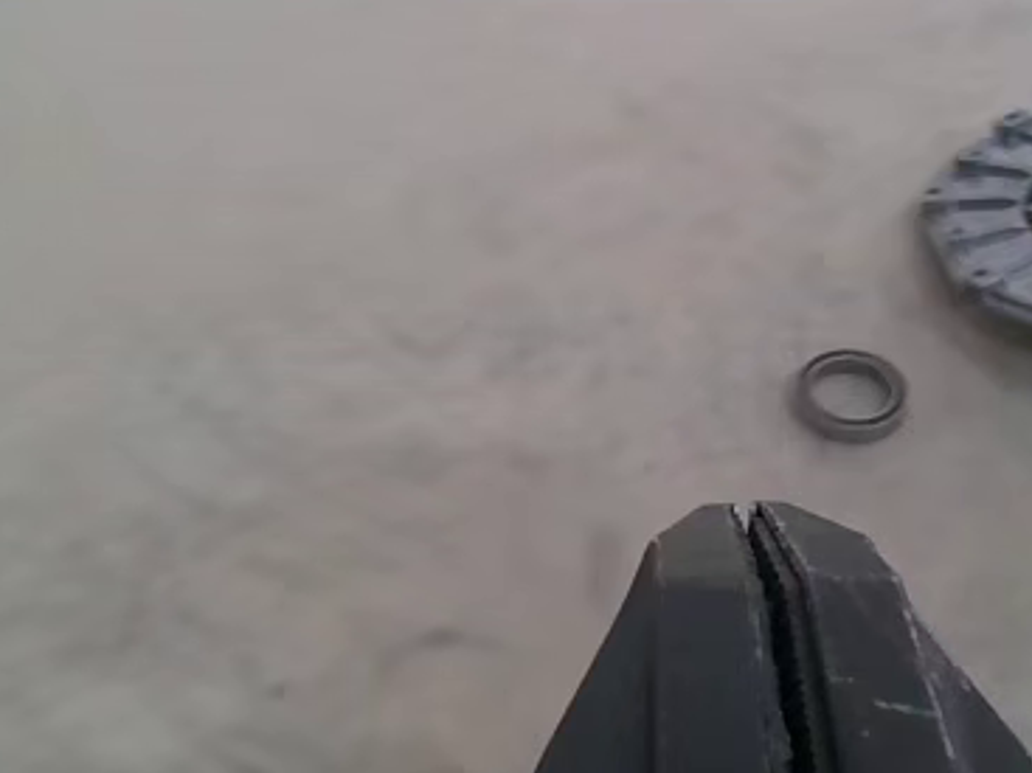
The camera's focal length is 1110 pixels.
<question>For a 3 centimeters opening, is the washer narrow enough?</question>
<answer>Yes</answer>
